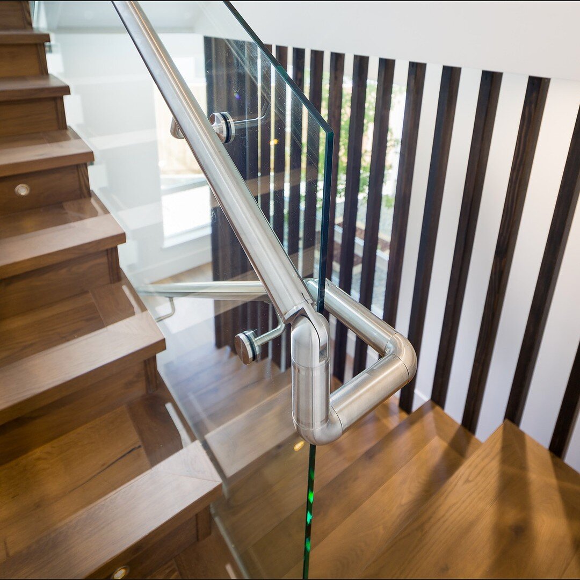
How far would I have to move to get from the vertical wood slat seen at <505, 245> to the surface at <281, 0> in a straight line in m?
1.40 metres.

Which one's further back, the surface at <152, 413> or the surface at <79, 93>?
The surface at <79, 93>.

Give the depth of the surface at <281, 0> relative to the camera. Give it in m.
3.31 metres.

